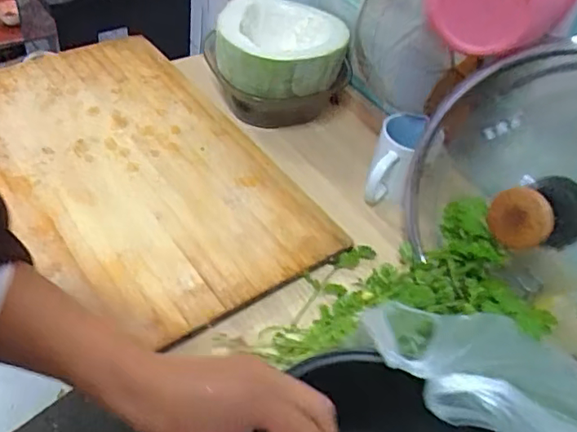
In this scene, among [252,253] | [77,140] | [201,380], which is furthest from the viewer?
[77,140]

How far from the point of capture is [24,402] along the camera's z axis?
1.170 meters

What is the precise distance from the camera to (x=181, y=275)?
0.605 metres

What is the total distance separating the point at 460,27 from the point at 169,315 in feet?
1.452

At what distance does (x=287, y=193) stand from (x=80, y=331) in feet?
1.464

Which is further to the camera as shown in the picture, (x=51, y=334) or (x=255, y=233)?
(x=255, y=233)

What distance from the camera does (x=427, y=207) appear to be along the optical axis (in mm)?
785

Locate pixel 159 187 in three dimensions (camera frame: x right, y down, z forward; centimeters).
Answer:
(-16.9, -3.8, 70.3)

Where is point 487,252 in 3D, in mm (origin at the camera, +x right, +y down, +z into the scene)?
(197, 37, 560)

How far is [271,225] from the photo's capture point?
68.2cm

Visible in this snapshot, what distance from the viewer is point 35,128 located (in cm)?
73.5

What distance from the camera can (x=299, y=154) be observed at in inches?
31.79

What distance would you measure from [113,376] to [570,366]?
402 mm

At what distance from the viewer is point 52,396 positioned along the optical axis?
46.45 inches

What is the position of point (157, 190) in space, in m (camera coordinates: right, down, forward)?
(-0.170, -0.033, 0.700)

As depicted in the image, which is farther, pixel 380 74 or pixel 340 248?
pixel 380 74

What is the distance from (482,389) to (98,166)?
0.549 meters

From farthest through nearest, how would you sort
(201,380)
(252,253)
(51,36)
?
(51,36) > (252,253) > (201,380)

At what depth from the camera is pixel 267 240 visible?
0.660 meters

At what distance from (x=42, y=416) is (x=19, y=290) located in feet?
3.447

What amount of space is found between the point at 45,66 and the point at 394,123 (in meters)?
0.545

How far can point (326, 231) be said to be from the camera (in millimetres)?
677

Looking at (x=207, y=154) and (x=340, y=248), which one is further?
(x=207, y=154)
